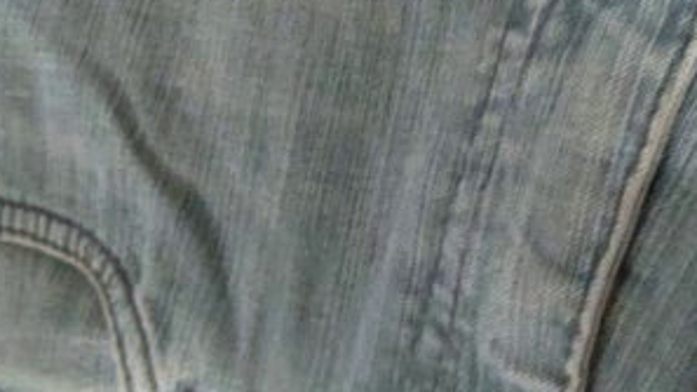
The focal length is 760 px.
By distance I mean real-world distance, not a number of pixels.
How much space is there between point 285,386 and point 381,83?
63 mm

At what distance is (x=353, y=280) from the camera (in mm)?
149

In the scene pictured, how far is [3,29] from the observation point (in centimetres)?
21.5

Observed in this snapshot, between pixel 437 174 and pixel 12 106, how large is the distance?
0.128 m

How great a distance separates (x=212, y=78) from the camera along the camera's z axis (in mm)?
176

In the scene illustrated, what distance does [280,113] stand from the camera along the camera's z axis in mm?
163

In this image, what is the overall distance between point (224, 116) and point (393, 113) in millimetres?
44

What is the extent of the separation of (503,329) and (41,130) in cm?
13.7

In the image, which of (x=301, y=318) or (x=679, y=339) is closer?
(x=679, y=339)

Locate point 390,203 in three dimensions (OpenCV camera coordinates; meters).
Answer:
(0.008, 0.001, 0.145)

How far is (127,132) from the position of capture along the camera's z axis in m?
0.189

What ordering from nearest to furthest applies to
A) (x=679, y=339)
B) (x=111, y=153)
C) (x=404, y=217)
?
(x=679, y=339)
(x=404, y=217)
(x=111, y=153)

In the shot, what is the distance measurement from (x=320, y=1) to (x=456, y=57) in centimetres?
3.7

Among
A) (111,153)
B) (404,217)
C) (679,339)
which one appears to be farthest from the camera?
(111,153)

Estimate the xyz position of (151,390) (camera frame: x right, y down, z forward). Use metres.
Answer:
(-0.043, 0.043, 0.176)

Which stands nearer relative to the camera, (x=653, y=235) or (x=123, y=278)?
(x=653, y=235)

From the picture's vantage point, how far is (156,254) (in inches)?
7.10

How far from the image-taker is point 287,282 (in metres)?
0.158

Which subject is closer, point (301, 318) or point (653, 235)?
point (653, 235)

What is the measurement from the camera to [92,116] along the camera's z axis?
0.196m

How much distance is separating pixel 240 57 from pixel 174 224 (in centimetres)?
4.0

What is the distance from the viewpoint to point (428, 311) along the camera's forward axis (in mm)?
137

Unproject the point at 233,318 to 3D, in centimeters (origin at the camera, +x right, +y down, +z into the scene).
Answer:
(-2.3, 2.5, 16.5)
